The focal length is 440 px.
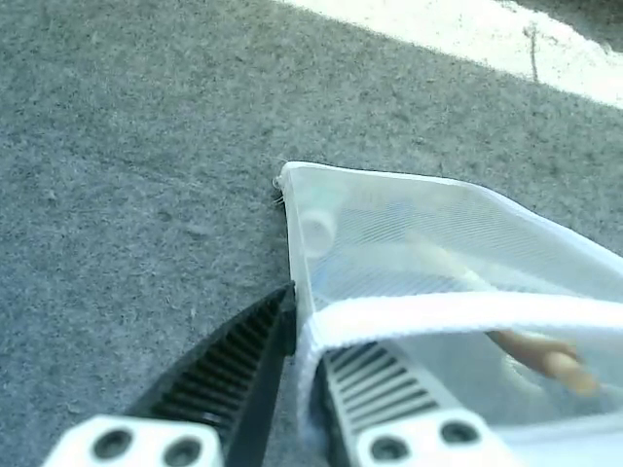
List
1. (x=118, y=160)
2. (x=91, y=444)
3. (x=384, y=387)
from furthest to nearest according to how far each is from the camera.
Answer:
1. (x=118, y=160)
2. (x=384, y=387)
3. (x=91, y=444)

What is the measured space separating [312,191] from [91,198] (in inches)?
5.66

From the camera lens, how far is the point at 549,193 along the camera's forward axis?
0.301 meters

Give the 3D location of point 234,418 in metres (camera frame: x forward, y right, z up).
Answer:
(0.083, -0.014, -0.035)

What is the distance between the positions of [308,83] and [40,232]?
0.200m

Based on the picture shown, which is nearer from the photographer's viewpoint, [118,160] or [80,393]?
[80,393]

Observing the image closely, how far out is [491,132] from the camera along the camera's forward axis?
306mm

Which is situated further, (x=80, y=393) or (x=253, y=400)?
(x=80, y=393)

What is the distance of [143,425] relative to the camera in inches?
2.96

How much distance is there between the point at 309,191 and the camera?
27.8 centimetres

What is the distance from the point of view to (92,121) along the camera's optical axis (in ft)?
0.965

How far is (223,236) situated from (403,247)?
4.54 inches

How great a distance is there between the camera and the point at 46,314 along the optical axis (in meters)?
0.272

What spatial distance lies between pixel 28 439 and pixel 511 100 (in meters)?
0.380

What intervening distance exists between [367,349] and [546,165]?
10.28 inches

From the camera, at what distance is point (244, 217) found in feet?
0.944

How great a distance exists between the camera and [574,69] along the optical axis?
1.040 ft

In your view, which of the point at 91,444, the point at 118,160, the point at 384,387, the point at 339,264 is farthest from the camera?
the point at 118,160

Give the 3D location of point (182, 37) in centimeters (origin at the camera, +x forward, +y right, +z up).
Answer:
(30.7, -9.0, 13.6)

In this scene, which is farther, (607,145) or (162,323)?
(607,145)

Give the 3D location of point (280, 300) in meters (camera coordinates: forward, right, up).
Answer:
(0.133, -0.009, -0.020)

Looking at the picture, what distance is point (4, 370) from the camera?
0.266 metres

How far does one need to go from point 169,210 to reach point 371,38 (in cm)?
18.5
